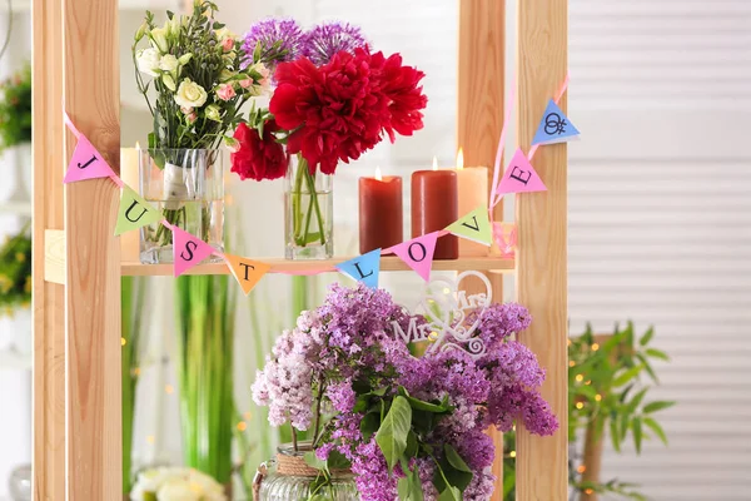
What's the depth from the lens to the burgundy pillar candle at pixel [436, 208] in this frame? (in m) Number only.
2.18
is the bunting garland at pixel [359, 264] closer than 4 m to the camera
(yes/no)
yes
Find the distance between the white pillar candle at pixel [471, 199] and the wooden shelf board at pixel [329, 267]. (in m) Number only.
0.29
